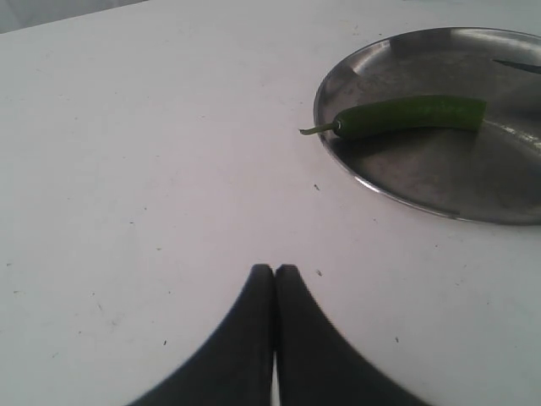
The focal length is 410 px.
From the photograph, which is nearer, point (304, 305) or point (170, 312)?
point (304, 305)

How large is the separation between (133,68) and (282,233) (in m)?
0.321

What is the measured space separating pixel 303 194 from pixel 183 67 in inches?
10.15

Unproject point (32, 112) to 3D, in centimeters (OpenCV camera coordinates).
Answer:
(-25.4, -7.6, 45.0)

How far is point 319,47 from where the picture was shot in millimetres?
480

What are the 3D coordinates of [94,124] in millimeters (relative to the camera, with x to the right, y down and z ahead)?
(-175, -60, 419)

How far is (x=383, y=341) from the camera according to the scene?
0.230 m

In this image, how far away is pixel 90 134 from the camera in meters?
0.407

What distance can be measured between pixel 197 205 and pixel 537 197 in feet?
0.798

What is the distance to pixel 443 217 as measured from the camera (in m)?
0.285

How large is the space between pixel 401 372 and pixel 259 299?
0.160m

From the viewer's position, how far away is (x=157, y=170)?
0.357 m

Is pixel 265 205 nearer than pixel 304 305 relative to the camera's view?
No

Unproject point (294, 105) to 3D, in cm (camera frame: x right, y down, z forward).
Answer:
(2.5, -7.6, 40.2)

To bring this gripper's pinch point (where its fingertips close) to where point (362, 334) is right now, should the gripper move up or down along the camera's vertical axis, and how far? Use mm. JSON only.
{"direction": "down", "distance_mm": 52}

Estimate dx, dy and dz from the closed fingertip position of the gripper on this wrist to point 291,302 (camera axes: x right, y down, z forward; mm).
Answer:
(3, -5, -26)

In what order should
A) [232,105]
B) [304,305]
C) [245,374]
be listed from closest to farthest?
[245,374] < [304,305] < [232,105]

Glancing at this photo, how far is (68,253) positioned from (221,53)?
0.983ft

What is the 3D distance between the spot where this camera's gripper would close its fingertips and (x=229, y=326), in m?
0.037

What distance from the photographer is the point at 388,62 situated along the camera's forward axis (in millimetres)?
424

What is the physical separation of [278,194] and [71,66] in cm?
36.2

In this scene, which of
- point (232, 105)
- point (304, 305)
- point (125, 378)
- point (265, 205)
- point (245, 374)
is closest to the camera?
point (245, 374)

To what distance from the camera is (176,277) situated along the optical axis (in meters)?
0.276

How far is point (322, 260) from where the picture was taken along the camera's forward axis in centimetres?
27.2

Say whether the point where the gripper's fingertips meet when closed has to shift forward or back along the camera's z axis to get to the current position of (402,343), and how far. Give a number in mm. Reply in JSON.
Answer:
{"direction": "forward", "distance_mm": 109}

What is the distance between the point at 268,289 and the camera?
3.91 inches
